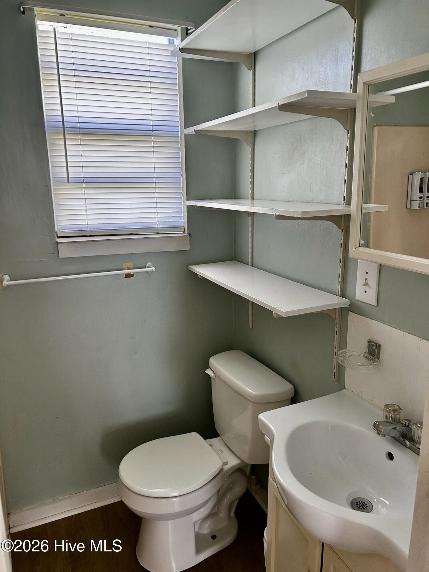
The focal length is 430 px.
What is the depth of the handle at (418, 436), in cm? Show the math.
Edge pixels: (418, 421), (417, 446)
Actual size ≈ 6.8 cm
Apparent size = √((418 - 417)² + (446 - 421)²) = 25 px
Distance from the camera = focal length × actual size / apparent size = 430 × 6.8 / 25 = 117.0 cm
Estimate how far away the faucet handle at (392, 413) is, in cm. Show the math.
Edge pixels: (383, 413), (403, 413)
Actual size ≈ 5.7 cm
Apparent size = 403 - 383 = 20 px
Distance from the camera = focal length × actual size / apparent size = 430 × 5.7 / 20 = 122.5 cm
